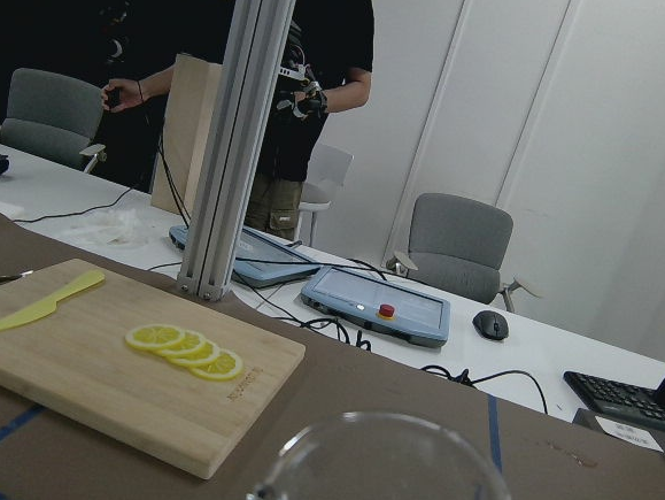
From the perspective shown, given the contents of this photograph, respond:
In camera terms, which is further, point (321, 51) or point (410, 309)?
point (321, 51)

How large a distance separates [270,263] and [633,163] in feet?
6.272

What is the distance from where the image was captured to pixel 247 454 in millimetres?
457

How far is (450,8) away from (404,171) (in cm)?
73.6

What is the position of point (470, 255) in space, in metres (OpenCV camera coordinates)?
(0.569, 0.024, 2.196)

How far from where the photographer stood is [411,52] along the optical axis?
94.31 inches

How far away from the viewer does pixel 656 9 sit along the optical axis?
2.163 meters

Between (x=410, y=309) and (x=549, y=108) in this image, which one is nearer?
(x=410, y=309)

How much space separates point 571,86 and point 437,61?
58.6 centimetres

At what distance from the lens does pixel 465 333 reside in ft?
3.685

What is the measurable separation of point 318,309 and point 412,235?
1.183 m

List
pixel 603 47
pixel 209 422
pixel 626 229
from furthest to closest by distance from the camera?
pixel 626 229 → pixel 603 47 → pixel 209 422

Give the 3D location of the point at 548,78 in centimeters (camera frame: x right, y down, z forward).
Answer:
(93.3, -74.0, 229.4)

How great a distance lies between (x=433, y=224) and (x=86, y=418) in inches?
72.09

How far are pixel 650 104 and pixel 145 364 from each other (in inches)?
95.45

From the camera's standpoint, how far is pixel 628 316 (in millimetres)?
2469

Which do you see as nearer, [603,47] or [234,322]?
[234,322]

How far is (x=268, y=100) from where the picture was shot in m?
0.644

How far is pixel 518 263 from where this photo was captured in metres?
2.521

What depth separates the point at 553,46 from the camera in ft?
7.447

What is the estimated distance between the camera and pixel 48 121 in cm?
259.7

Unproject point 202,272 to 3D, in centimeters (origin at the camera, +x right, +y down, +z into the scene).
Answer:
(-17.0, 3.0, 69.5)

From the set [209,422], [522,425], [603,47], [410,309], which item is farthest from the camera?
[603,47]
